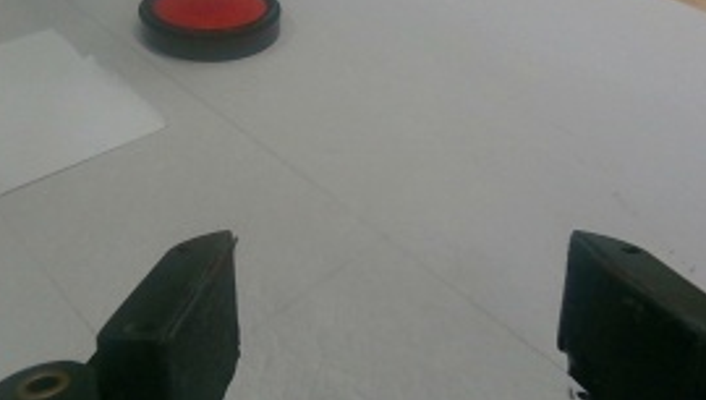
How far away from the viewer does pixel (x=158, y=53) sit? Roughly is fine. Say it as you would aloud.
eleven inches
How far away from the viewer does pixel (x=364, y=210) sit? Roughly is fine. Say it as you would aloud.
eight inches
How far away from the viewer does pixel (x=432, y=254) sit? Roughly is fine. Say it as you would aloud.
eight inches
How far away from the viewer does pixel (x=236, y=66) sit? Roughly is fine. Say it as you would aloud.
eleven inches
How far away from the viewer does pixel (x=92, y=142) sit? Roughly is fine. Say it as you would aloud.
nine inches
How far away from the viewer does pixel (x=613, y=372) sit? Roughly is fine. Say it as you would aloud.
three inches
